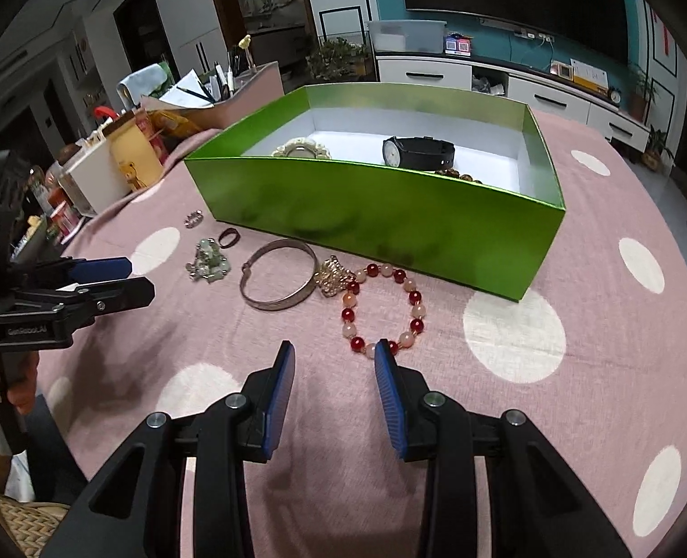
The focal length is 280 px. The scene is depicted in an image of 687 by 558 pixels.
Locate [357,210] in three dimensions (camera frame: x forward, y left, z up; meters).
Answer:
(0.159, -0.009, 0.040)

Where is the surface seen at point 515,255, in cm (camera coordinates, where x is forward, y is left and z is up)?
(12.8, -9.2, 1.2)

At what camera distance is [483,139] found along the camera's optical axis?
25.3cm

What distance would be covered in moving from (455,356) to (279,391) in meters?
0.099

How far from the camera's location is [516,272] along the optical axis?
13.5 centimetres

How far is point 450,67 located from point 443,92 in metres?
1.542

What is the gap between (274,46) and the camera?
91.11 inches

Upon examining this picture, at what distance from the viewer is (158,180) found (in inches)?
14.27

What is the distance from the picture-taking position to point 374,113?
29.2cm

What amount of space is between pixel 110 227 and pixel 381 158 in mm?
401

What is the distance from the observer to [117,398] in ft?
0.464

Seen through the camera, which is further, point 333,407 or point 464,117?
point 464,117

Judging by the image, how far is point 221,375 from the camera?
0.150 metres

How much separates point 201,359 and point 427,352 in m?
0.140

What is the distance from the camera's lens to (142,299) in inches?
5.39

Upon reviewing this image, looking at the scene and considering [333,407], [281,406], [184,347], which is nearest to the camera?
[281,406]

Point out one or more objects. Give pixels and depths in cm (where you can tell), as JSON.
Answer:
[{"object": "silver bangle", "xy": [278, 305]}, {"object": "black watch", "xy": [417, 152]}, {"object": "green box", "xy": [386, 219], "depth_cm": 15.4}, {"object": "red-and-pink bead bracelet", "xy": [415, 325]}]
